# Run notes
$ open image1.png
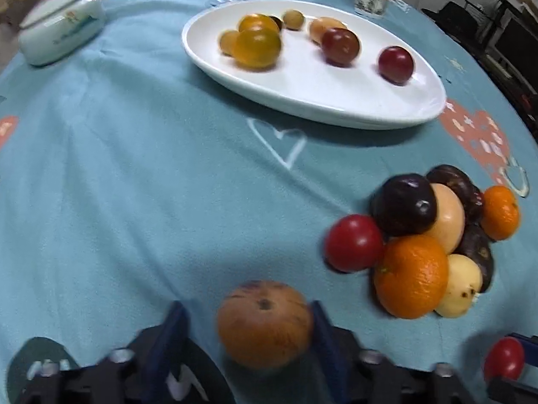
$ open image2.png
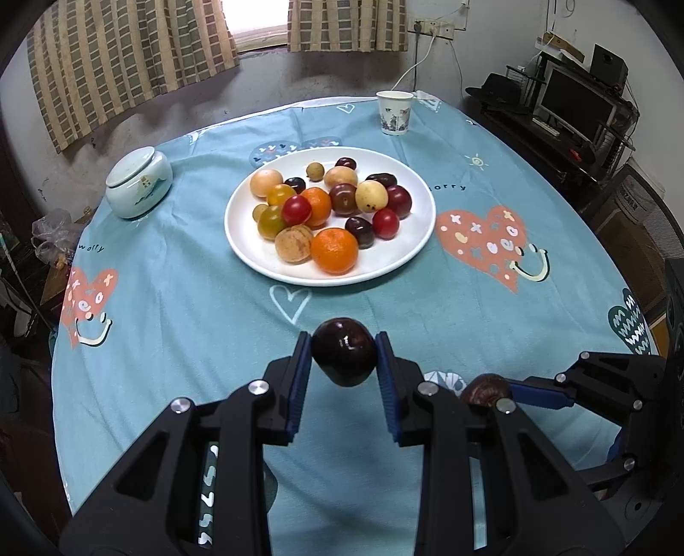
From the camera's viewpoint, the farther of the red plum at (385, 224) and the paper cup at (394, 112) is the paper cup.
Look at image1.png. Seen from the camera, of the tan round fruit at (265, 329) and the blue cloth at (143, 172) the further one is the blue cloth.
